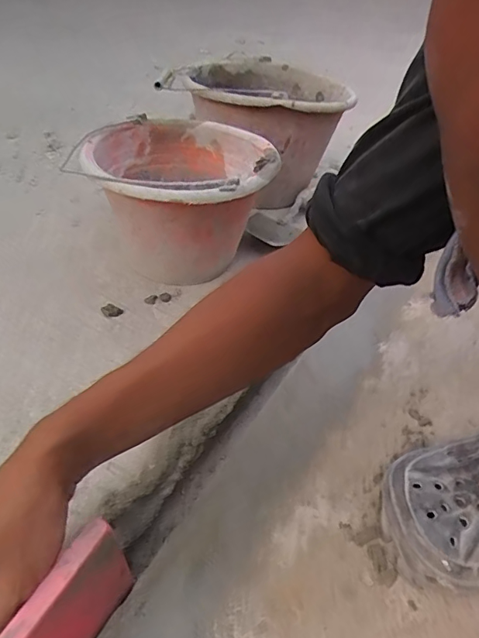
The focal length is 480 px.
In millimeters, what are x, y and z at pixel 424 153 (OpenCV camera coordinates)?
(106, -95, 273)

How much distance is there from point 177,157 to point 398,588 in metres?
0.61

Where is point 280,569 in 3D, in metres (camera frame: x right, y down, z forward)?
(0.032, 0.193, 0.368)

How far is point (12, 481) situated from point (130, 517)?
0.15m

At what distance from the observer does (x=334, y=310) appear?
0.39 meters

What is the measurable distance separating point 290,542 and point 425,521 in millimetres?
106

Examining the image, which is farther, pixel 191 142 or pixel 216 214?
pixel 191 142

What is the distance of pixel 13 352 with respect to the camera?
0.53 metres

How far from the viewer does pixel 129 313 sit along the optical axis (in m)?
0.60

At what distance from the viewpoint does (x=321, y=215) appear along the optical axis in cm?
33.5

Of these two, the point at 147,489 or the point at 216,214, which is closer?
the point at 147,489

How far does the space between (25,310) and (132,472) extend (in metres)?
0.27

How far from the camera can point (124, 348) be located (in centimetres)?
55.5

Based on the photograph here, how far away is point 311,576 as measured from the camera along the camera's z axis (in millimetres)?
364

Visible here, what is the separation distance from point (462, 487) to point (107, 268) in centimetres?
51.0

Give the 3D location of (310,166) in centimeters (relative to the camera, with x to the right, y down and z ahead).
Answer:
(12.4, -26.7, 83.2)

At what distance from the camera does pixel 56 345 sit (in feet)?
1.78

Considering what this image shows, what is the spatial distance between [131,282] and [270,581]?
0.42 metres

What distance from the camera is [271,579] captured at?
0.36 m

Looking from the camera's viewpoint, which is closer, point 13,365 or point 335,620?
point 335,620

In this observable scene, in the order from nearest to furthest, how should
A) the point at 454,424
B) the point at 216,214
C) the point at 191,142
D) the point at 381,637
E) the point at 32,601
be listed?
the point at 32,601, the point at 381,637, the point at 454,424, the point at 216,214, the point at 191,142

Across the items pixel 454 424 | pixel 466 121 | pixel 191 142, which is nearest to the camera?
pixel 466 121

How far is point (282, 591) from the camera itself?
1.165 feet
